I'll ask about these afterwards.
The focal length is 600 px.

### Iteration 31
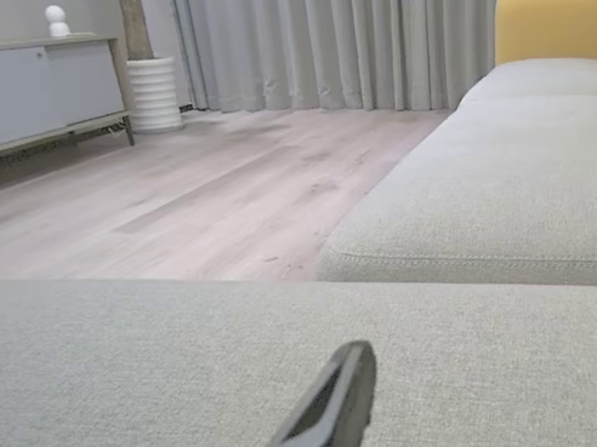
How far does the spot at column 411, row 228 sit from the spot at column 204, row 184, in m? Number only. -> 1.83
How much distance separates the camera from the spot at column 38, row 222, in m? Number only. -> 2.18
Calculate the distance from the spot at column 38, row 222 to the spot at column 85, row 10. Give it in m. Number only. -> 1.73

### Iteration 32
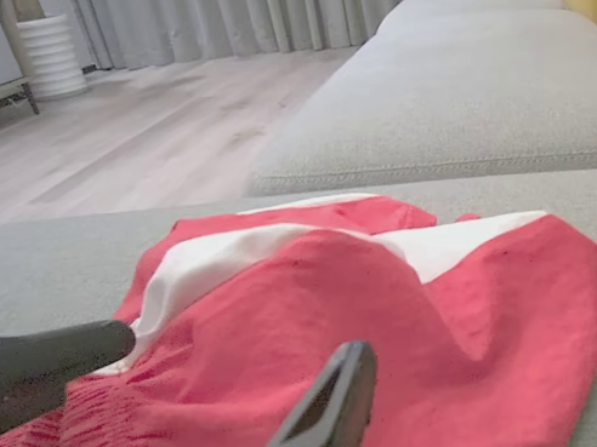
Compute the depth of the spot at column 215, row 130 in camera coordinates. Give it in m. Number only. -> 2.41
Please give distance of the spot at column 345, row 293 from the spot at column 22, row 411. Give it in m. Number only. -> 0.09
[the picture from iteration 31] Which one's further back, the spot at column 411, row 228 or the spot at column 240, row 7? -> spot at column 240, row 7
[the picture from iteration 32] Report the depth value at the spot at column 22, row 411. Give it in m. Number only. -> 0.17
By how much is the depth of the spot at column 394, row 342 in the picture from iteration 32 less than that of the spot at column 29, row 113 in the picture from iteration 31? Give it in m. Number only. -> 2.55
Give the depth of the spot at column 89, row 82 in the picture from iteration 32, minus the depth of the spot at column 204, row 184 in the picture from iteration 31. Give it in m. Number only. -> 1.35
